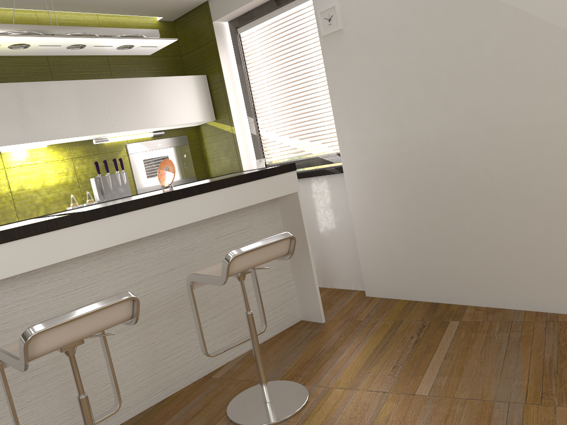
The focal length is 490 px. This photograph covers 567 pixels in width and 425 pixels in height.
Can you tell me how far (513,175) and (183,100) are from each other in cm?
287

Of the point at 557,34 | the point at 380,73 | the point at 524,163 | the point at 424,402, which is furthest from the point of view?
the point at 380,73

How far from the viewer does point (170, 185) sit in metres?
3.15

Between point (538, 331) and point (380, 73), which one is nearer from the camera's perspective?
point (538, 331)

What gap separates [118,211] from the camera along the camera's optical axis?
240 cm

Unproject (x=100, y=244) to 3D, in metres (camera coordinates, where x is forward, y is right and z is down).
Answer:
(2.33, -0.87, 0.15)

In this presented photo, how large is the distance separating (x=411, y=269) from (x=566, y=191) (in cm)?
115

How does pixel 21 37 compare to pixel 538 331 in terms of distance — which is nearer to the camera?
pixel 21 37

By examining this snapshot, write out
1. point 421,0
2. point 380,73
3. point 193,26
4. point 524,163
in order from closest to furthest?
point 524,163, point 421,0, point 380,73, point 193,26

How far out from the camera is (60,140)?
3783 millimetres

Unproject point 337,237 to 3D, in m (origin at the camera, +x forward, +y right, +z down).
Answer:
(4.02, 0.44, 0.21)

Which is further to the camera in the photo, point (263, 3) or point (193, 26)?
point (193, 26)

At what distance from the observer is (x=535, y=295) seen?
9.54ft

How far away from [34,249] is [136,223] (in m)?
0.49

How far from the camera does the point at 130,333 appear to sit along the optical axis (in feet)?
8.64

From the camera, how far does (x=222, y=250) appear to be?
309cm

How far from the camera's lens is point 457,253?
3.19m

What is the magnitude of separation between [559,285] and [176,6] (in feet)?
12.3

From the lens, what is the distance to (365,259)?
373 centimetres

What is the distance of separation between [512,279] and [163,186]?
225cm

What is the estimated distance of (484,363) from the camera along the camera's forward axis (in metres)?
2.45

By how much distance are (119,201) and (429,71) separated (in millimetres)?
2014

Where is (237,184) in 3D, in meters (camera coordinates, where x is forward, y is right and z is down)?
(2.93, -0.28, -0.17)
